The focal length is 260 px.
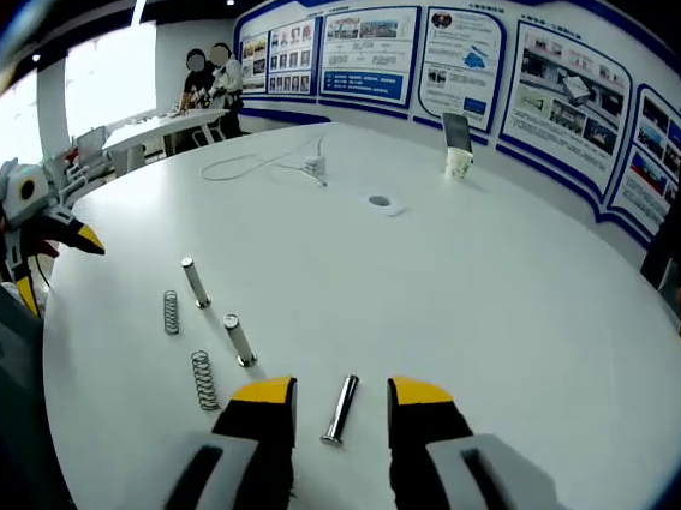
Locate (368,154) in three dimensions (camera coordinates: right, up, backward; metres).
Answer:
(0.079, 0.291, -0.687)

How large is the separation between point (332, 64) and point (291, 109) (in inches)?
37.36

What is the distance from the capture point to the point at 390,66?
176.4cm

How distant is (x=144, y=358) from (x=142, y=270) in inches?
5.48

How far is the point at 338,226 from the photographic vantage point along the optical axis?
0.37m

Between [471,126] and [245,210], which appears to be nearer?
[245,210]

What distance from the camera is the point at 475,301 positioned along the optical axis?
0.877 ft

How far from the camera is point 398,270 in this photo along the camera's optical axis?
0.30m

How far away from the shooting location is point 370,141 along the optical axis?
0.84 meters

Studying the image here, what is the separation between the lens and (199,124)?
5.515 ft

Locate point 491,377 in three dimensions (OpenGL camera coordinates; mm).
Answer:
(144, -116, -189)

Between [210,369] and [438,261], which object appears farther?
[438,261]

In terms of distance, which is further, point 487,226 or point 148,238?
point 487,226

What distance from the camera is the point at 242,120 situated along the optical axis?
381.8 centimetres

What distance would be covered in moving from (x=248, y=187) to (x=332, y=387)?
1.319 ft

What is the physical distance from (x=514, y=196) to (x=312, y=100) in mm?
2716

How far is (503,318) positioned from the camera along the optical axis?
24.7cm
